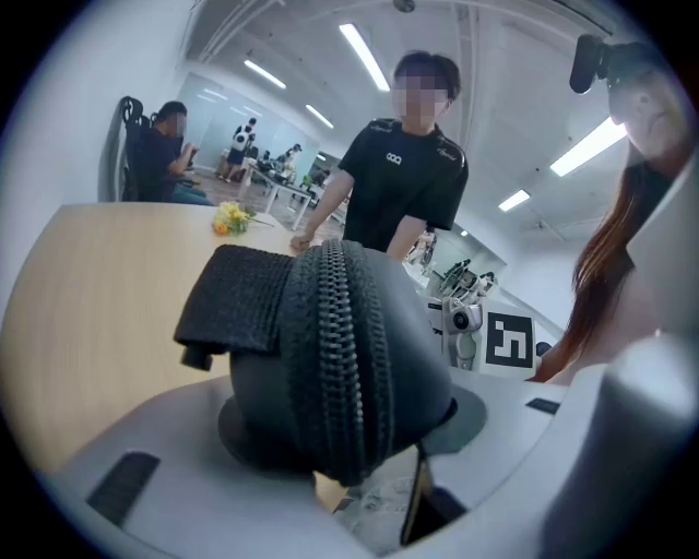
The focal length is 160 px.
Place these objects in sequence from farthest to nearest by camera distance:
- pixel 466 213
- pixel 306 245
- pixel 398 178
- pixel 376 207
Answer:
pixel 466 213, pixel 306 245, pixel 376 207, pixel 398 178

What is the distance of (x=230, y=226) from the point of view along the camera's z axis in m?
0.512

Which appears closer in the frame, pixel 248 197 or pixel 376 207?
pixel 376 207

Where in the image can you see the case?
[328,360]

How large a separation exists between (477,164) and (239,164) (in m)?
5.224

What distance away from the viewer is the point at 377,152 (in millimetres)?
513

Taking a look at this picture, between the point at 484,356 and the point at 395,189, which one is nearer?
the point at 484,356

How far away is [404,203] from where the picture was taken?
0.535 metres

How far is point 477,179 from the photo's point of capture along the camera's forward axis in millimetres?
2890

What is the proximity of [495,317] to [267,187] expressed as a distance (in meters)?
5.124

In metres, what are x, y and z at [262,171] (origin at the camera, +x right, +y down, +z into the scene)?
(-1.328, -1.587, 2.092)

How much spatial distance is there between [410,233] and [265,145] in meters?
5.247

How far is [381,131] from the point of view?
1.593 feet

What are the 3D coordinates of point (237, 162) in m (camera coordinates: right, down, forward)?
(-2.615, -2.658, 2.941)

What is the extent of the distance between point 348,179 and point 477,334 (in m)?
0.676

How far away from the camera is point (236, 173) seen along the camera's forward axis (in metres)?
3.114

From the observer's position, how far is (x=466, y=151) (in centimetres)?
239.2

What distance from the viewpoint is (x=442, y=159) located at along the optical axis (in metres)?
0.435
